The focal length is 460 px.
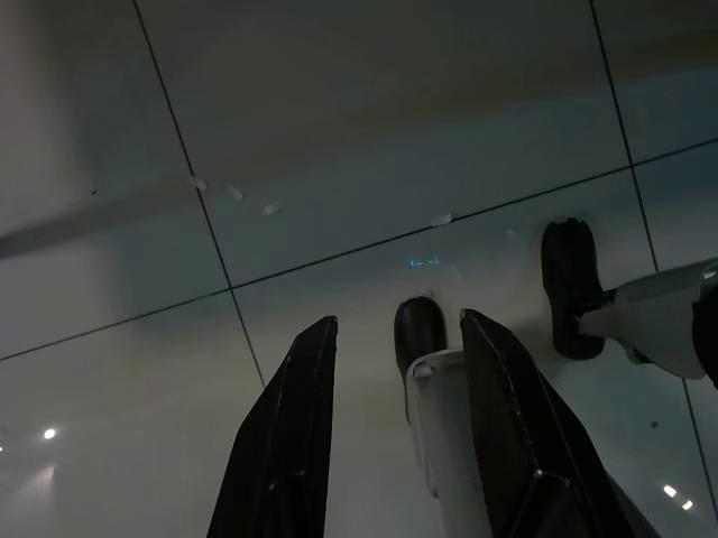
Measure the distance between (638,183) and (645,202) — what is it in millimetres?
28

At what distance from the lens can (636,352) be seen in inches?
19.05

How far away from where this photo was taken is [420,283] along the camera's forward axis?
631 mm

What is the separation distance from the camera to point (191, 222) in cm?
62.6

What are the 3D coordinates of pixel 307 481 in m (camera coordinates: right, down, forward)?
(-0.009, 0.032, 0.069)

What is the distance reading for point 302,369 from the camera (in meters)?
0.087

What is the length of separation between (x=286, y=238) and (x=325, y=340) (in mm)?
547

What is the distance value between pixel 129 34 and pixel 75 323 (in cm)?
40.0

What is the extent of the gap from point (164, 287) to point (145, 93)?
26.6 cm

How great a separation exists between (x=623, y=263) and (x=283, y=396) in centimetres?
65.6

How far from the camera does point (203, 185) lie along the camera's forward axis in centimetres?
62.9

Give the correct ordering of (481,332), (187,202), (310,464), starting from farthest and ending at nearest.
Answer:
(187,202)
(481,332)
(310,464)

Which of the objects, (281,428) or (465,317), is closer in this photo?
(281,428)

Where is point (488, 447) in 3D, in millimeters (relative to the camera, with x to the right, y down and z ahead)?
(24, 34, 88)

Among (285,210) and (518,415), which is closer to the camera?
(518,415)

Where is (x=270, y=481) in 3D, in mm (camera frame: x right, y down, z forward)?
(-14, 31, 67)

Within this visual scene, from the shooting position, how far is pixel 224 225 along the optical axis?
63.3cm

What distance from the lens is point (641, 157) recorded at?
2.000 feet

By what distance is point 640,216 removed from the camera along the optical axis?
2.024 ft

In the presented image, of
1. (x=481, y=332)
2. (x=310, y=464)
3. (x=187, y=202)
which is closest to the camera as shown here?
(x=310, y=464)

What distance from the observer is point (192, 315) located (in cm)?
63.9

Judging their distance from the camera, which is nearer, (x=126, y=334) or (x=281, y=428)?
(x=281, y=428)
